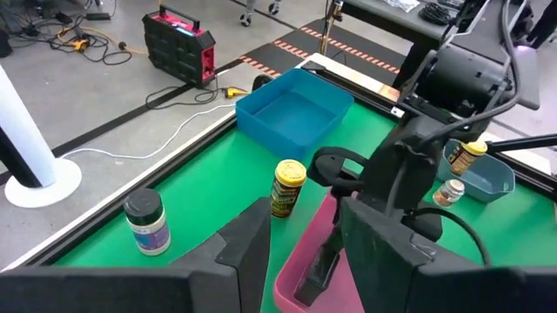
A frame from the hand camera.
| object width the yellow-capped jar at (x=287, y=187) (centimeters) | 4.5 |
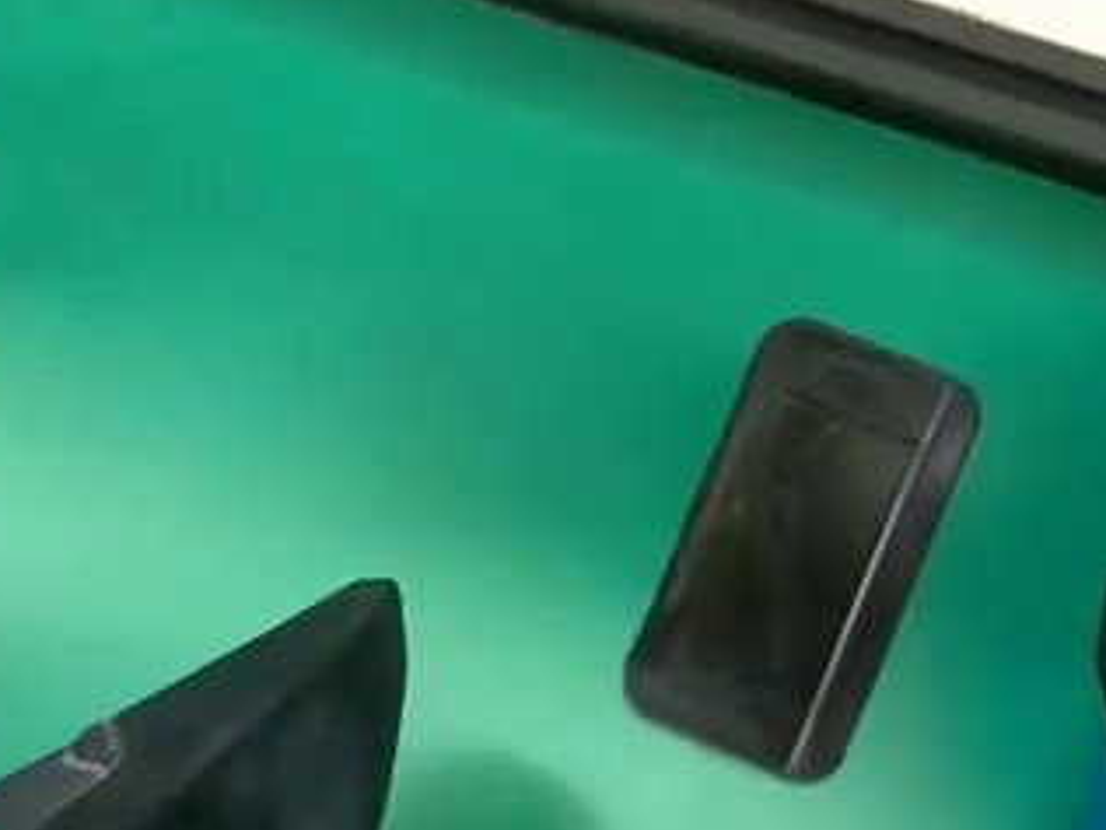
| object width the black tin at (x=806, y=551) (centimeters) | 3.1 |
